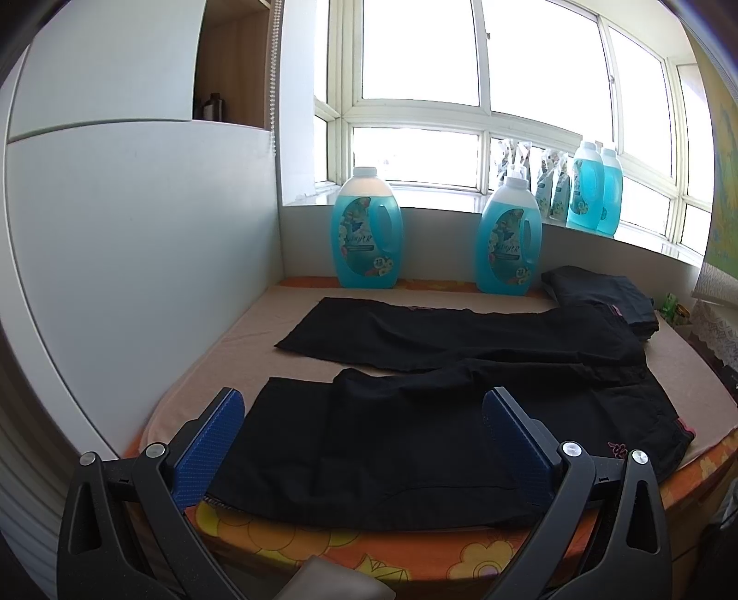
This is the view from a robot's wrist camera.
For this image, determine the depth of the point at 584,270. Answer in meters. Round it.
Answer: 0.55
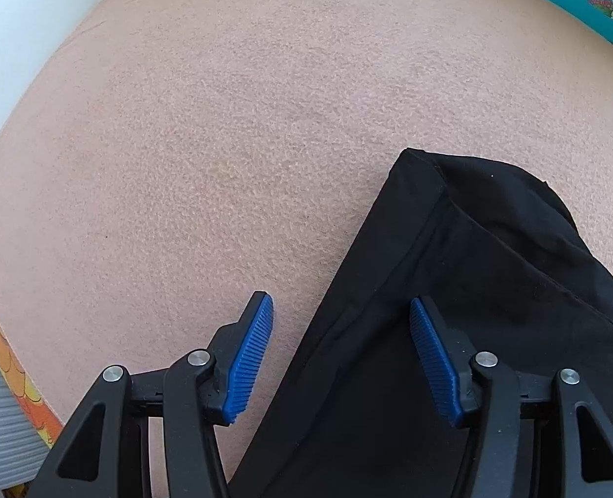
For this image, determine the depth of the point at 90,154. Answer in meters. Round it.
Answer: 0.17
